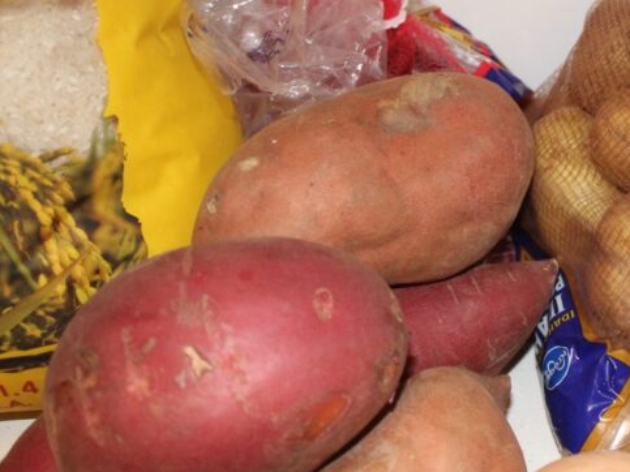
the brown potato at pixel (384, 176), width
About 0.079 m.
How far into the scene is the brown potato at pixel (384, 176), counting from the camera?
About 0.650 m.
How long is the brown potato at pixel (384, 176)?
About 0.132 m.
